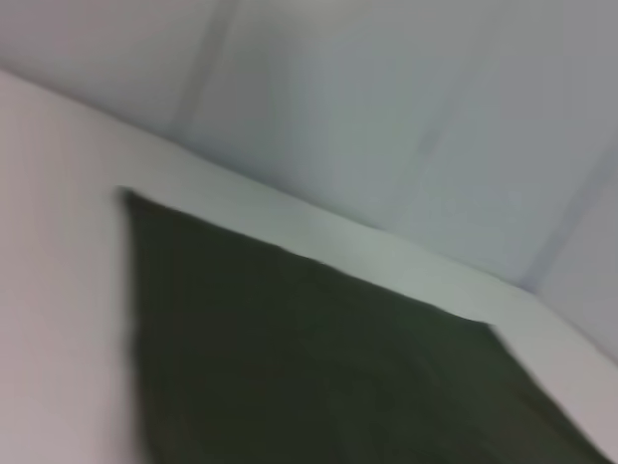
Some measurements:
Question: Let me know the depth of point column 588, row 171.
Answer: Roughly 1197 millimetres.

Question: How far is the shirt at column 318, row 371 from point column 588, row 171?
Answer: It comes to 914 millimetres.

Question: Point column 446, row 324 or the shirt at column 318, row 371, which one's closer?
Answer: Pretty sure it's the shirt at column 318, row 371.

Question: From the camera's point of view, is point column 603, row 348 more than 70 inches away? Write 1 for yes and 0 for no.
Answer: 0

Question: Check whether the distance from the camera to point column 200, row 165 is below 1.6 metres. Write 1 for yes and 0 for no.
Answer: 1

